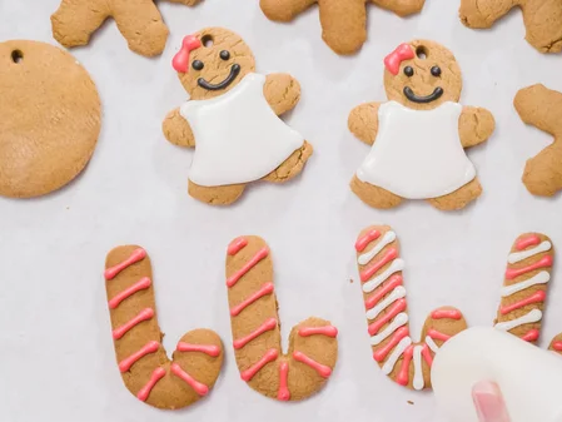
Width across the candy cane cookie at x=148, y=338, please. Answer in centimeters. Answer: 4.8 cm wide.
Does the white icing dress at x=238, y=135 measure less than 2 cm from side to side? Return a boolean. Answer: false
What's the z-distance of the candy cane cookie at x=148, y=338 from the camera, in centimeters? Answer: Roughly 56.8 cm.
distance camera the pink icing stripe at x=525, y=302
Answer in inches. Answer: 22.0 in or so.
